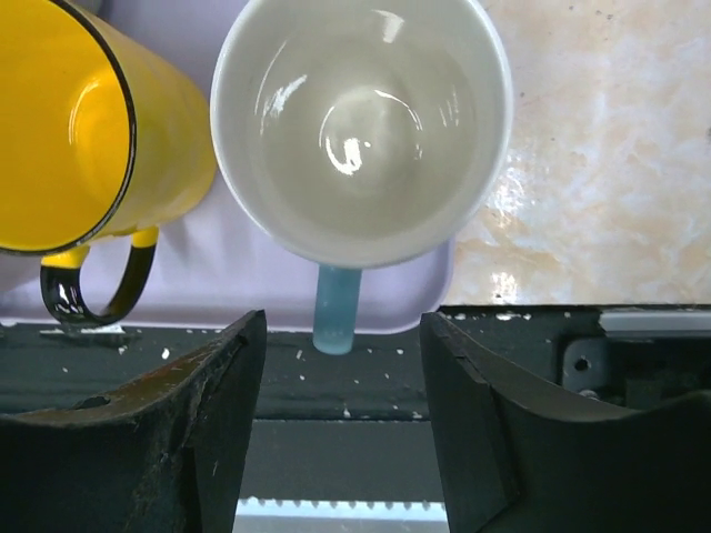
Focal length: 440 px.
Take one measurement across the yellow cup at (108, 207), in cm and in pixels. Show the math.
True size: about 10.9 cm
Edges: (108, 26), (108, 323)
Size in pixels = 323 - 26 = 297 px
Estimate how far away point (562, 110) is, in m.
0.209
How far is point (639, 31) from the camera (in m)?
0.200
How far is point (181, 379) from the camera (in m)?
0.091
